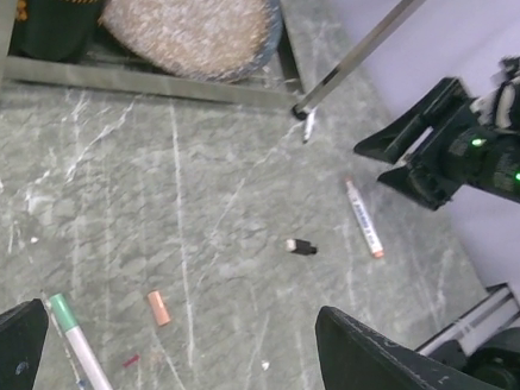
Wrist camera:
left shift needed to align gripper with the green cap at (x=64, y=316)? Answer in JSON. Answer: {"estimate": true}
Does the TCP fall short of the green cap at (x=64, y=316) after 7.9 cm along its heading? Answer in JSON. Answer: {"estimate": true}
